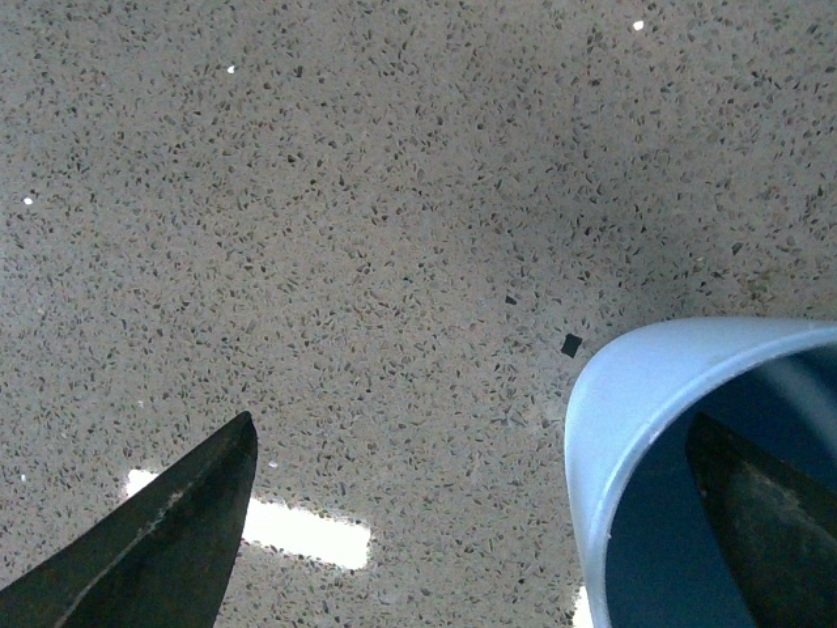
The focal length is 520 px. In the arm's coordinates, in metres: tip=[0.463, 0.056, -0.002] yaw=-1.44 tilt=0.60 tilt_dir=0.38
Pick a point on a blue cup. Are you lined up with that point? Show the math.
Blue cup: at (615, 433)
Going straight down, the gripper lands at: (478, 396)
Gap right in the image ≈ 0.027 m
Gap up in the image ≈ 0.003 m
Image right, in the arm's axes = (cos(yaw), sin(yaw)) = (cos(-1.44), sin(-1.44)) = (0.130, -0.991)
Image up, in the arm's axes = (-sin(yaw), cos(yaw)) = (0.991, 0.130)
Move = gap right × image right + gap up × image up = 0.027 × (0.130, -0.991) + 0.003 × (0.991, 0.130) = (0.006, -0.026) m
Target = tip + move = (0.463, 0.056) + (0.006, -0.026) = (0.469, 0.030) m
Length of the move = √(0.006² + (-0.026)²) = 0.027 m
Lined up (within 0.02 m)? 0.027 ≥ 0.02, so no
